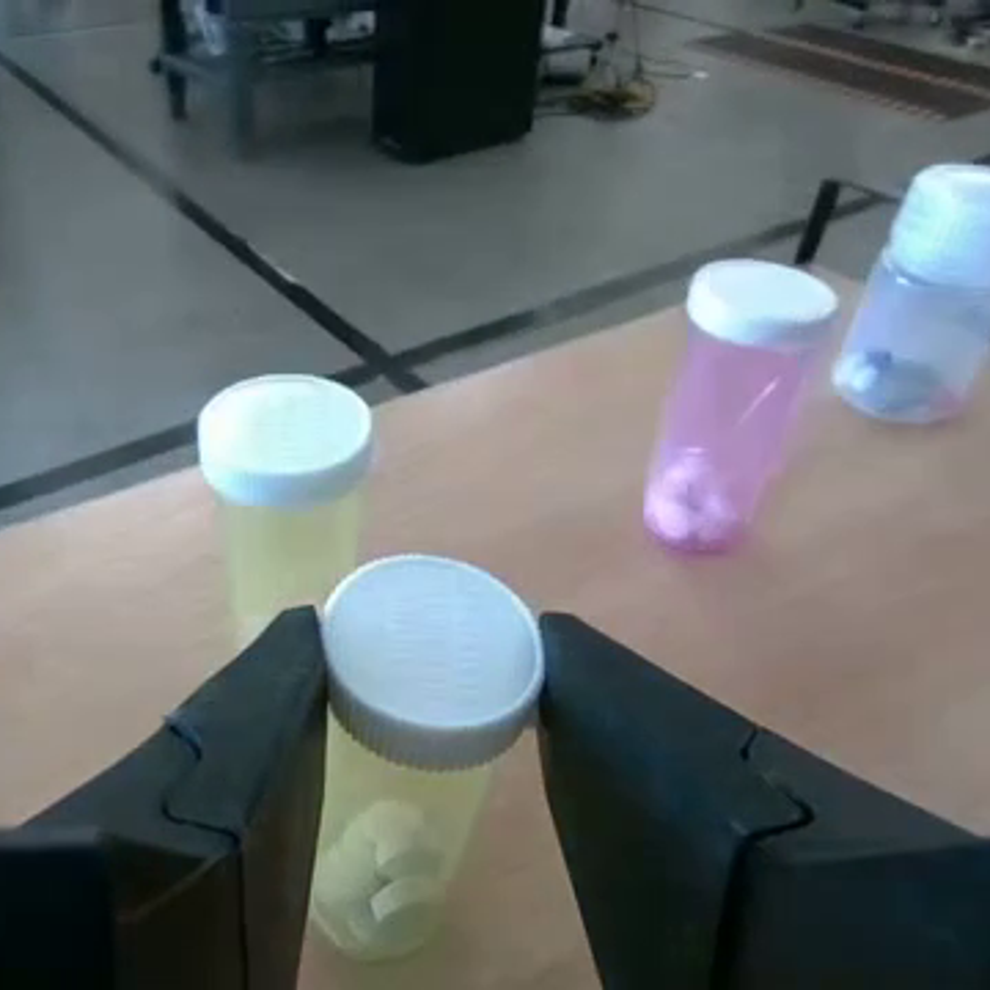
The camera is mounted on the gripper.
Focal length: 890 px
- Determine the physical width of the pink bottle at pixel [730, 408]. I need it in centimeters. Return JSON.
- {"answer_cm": 2.5}
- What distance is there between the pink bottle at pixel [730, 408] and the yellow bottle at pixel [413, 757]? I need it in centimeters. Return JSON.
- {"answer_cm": 11.8}
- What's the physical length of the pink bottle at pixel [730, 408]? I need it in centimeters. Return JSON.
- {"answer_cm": 6.4}
